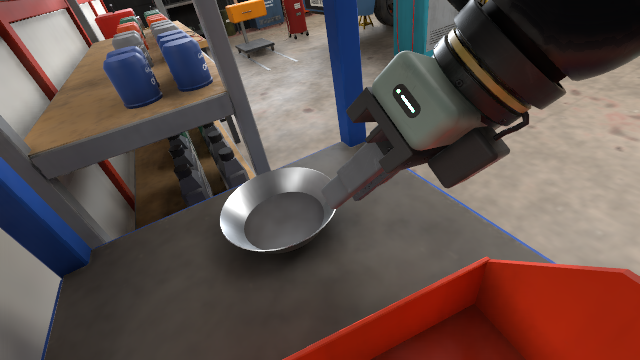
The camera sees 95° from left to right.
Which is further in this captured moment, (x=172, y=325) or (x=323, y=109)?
(x=323, y=109)

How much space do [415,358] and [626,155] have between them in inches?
84.18

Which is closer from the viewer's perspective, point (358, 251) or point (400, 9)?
point (358, 251)

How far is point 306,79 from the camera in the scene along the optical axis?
3431mm

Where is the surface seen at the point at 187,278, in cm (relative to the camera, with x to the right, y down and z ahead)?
(-15.1, 11.3, 33.5)

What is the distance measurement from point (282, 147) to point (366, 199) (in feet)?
6.358

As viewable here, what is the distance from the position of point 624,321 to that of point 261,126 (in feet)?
8.645

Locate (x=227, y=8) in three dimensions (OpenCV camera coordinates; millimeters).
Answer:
(-1394, -2585, 4410)

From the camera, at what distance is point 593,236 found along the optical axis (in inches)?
49.51

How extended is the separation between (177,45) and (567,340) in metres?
0.687

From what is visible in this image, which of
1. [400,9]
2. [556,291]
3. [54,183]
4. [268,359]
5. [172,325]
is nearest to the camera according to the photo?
[556,291]

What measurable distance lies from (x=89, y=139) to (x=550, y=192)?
73.18 inches

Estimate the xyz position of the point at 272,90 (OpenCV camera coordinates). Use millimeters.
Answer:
(-539, -1015, 3320)

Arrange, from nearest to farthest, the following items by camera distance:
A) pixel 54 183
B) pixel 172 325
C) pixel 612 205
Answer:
1. pixel 172 325
2. pixel 54 183
3. pixel 612 205

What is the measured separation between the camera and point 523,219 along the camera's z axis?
1.385m

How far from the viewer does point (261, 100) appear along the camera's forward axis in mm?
3131

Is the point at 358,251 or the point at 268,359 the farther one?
the point at 358,251

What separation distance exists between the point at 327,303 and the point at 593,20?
269 mm

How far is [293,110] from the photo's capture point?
279.3 centimetres

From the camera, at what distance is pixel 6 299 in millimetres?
412

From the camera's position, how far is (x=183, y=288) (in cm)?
32.5

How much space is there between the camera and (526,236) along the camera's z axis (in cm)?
131.0

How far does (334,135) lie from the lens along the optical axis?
229.4 centimetres
